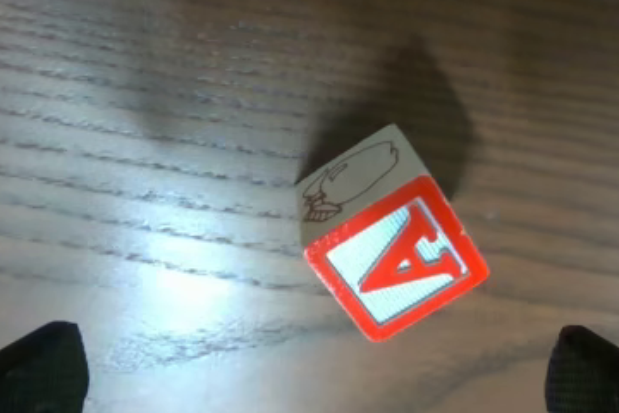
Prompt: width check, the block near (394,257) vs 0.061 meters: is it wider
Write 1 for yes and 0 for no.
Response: 0

